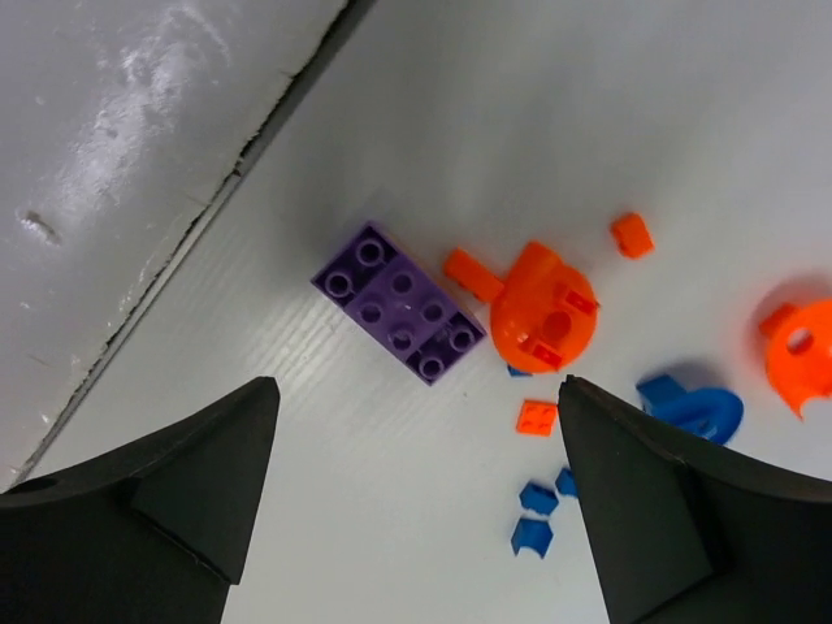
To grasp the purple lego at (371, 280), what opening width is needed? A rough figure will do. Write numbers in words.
Three centimetres
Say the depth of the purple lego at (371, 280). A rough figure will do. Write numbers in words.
Nineteen centimetres
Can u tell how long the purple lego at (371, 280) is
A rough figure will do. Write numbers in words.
Six centimetres
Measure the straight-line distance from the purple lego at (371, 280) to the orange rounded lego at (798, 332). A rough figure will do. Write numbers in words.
Nineteen centimetres
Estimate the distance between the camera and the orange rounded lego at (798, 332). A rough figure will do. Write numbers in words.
Twenty-two centimetres
